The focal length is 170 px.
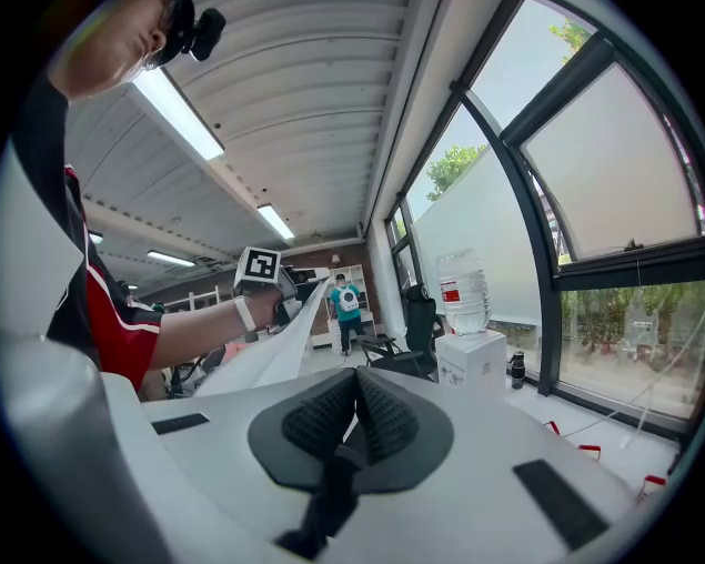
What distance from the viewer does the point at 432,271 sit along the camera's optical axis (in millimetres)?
2182

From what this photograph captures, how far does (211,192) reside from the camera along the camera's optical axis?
194.7 centimetres

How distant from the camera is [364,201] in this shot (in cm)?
333.0

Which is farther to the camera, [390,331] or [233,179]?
[390,331]

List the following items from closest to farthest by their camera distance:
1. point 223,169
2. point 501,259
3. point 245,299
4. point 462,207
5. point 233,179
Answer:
1. point 245,299
2. point 501,259
3. point 462,207
4. point 223,169
5. point 233,179

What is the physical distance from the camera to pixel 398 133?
1.449 meters

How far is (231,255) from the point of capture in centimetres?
454.6

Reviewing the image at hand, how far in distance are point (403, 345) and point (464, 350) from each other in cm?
266.9

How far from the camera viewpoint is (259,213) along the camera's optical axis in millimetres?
2554

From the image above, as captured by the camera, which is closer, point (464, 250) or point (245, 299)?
point (245, 299)

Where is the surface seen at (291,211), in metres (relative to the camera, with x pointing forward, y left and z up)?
(3.133, 1.228, 1.419)

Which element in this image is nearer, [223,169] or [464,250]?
[464,250]

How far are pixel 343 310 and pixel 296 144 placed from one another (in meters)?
2.992

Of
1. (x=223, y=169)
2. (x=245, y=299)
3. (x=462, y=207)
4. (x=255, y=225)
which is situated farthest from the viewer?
(x=255, y=225)

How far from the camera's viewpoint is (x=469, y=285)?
730mm

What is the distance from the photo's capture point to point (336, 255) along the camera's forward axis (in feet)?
15.394

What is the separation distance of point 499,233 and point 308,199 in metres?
2.911

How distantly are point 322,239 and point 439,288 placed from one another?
351.2 centimetres

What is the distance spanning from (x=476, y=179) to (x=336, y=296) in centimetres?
311.6

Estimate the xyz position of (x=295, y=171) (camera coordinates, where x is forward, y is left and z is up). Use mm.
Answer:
(2102, 815, 1589)

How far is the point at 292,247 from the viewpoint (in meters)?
4.582

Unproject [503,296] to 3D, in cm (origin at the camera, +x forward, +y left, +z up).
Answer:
(107.1, -120.7, -11.8)

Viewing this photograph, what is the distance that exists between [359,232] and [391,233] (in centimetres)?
120.5
